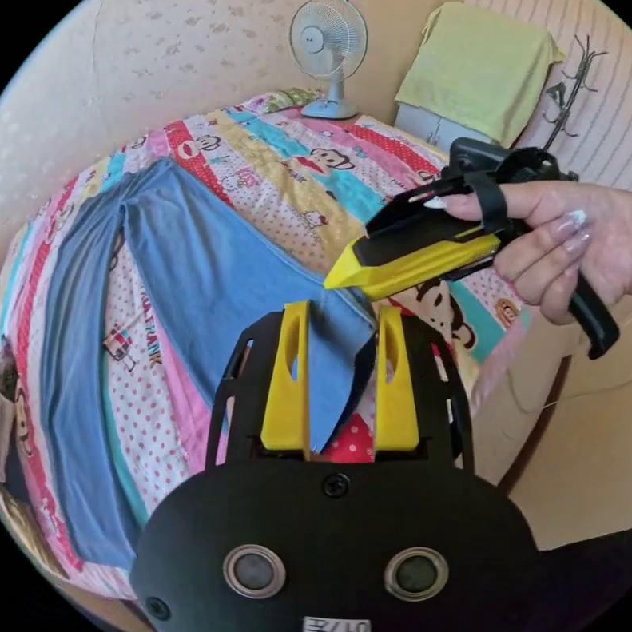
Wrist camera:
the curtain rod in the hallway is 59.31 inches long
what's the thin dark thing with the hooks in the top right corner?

a coat rack

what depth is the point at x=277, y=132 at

about 24.5 inches

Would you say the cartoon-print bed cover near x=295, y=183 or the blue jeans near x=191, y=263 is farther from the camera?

the cartoon-print bed cover

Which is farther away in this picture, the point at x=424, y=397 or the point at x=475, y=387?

the point at x=475, y=387

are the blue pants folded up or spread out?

spread out

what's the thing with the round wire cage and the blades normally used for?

blowing air to cool people

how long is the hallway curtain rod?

59.31 inches

